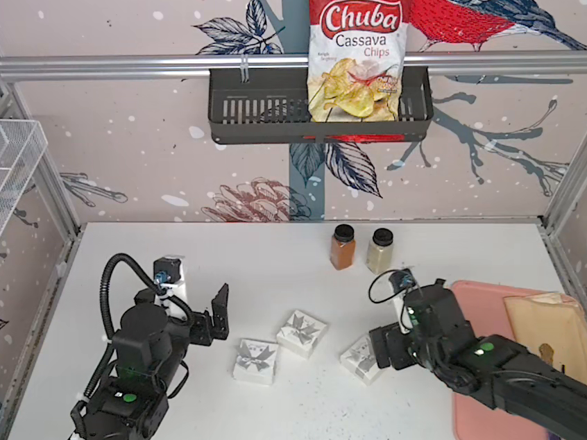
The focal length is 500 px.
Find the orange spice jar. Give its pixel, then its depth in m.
(342, 245), 1.078 m
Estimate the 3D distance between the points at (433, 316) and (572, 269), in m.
0.732
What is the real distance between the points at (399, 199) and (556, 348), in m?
0.472
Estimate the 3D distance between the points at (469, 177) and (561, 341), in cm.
41.7
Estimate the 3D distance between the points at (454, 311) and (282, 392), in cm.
41.7
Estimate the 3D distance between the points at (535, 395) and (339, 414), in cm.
43.2
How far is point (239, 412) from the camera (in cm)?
92.3
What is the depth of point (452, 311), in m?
0.655
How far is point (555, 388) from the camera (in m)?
0.539
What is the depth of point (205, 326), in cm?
72.8
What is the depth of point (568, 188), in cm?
116.7
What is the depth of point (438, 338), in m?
0.664
